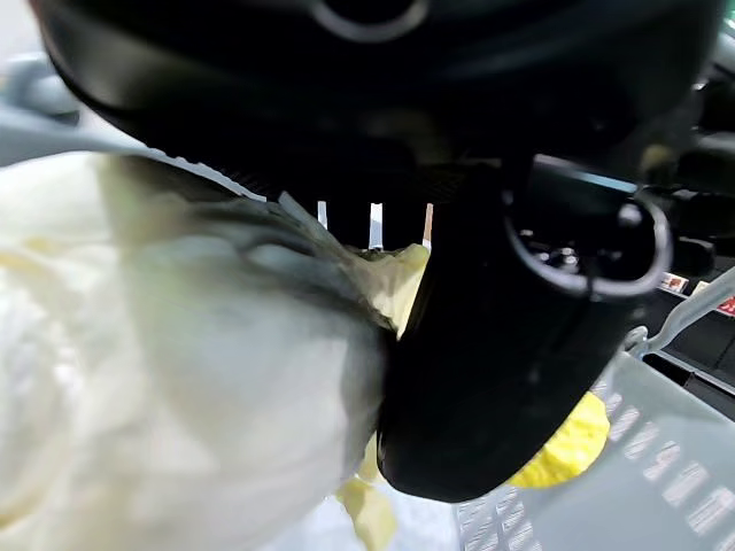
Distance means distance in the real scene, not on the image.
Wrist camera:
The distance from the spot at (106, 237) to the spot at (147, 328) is 2 cm.
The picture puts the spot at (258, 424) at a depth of 7 cm.
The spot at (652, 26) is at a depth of 4 cm.
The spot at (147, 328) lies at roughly 6 cm from the camera.
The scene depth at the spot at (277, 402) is 7 cm.
